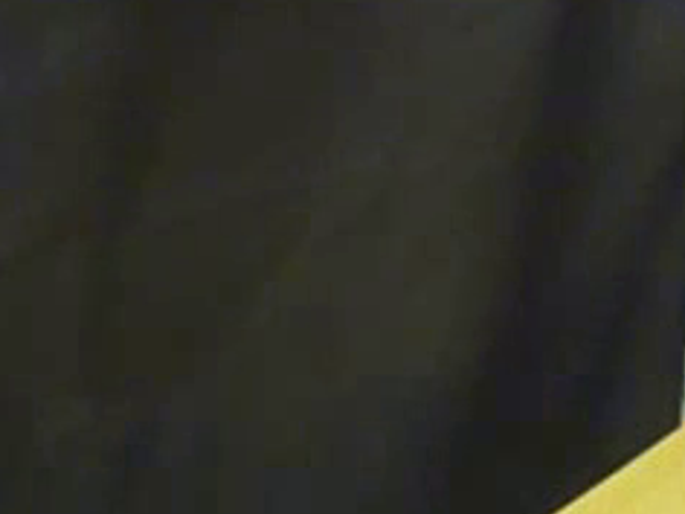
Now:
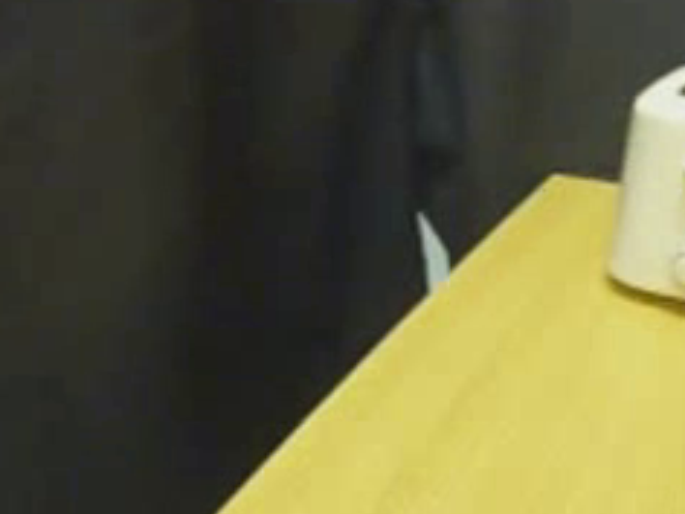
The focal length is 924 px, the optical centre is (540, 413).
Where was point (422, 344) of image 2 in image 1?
[668, 468]
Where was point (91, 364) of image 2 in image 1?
[368, 427]
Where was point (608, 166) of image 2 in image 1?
out of view
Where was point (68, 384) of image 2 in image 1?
[344, 440]
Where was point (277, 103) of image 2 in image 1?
[578, 225]
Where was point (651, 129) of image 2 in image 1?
out of view
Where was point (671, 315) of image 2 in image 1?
out of view
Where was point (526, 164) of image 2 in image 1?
out of view
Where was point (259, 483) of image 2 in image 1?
out of view
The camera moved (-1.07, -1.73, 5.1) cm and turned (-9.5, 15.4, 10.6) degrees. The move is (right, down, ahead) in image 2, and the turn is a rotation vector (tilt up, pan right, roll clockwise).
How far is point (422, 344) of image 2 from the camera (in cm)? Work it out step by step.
In image 1: (668, 468)
Lens distortion: too large to triangulate
Estimated depth ≈ 54.0 cm
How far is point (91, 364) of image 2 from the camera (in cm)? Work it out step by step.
In image 1: (368, 427)
Lens distortion: too large to triangulate
Estimated depth ≈ 51.5 cm
